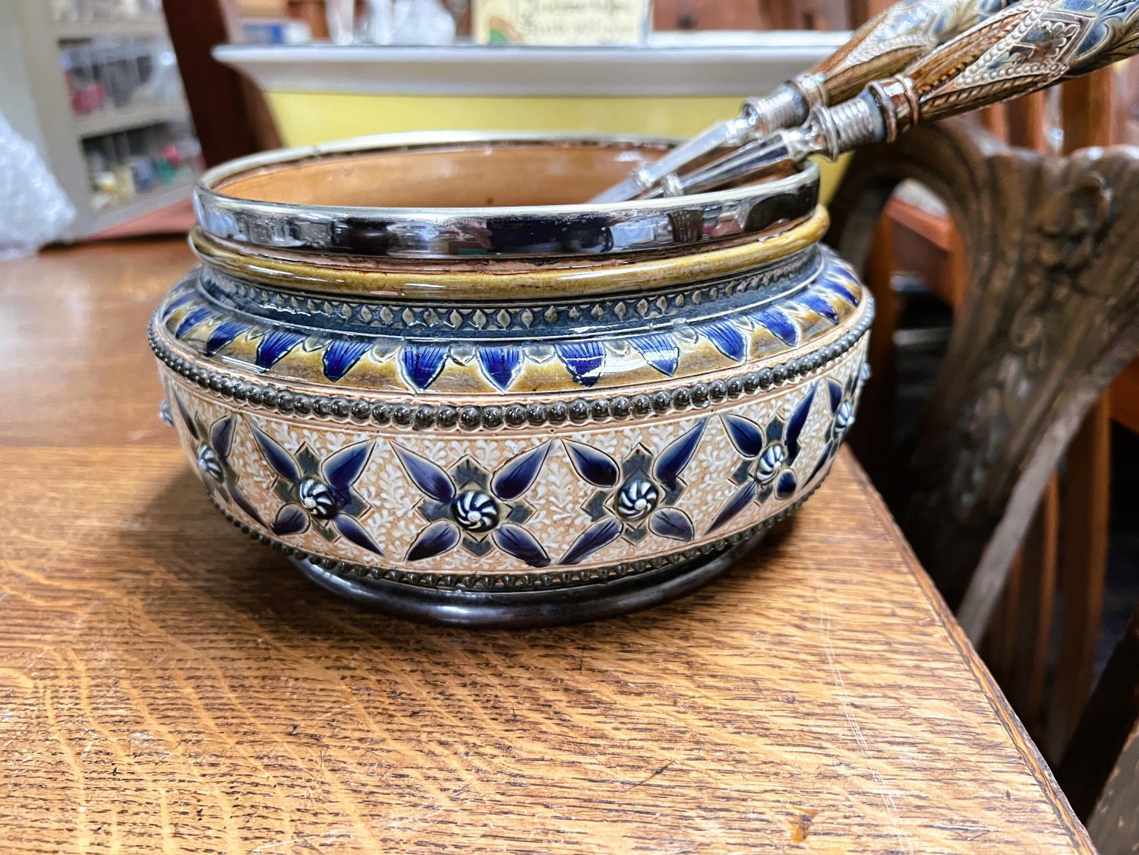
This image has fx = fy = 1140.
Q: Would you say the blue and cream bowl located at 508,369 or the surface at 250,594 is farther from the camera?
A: surface at 250,594
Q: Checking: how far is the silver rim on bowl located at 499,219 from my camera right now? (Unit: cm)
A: 36.2
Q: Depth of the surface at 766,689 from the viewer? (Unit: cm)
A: 41.1
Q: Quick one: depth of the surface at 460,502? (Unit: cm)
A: 37.4
